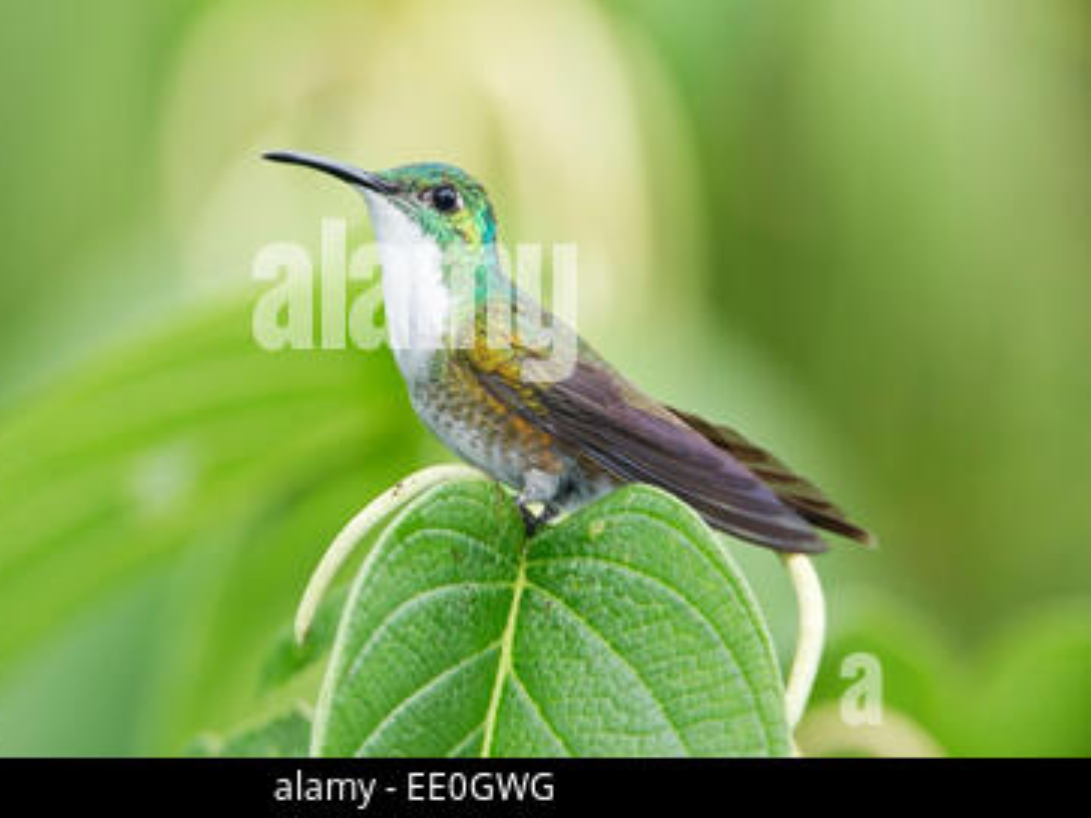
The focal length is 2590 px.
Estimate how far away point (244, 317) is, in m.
0.431
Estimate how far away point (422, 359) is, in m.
0.322
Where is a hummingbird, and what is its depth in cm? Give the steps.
Location: (530, 392)
Opposite edges: (265, 157), (873, 542)
Size in the image = sqrt((873 - 265)**2 + (542 - 157)**2) = 720 px
Real size ~ 9.0 cm
Depth = focal length * real size / size in the image = 2590 * 9.0 / 720 = 32.4 cm
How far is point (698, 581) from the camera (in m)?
0.299
